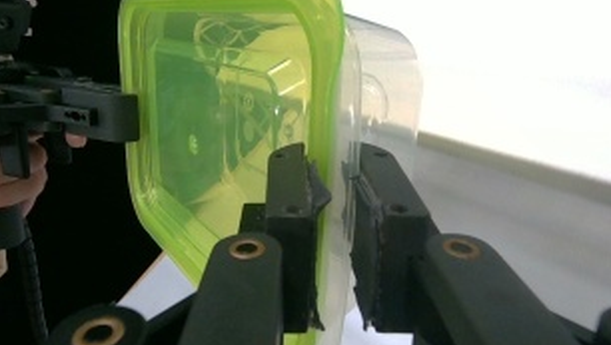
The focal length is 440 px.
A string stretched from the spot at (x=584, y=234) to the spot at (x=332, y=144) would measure 0.313 meters.
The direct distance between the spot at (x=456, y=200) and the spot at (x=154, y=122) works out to 0.280 meters.
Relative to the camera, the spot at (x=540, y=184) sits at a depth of 0.371 meters.
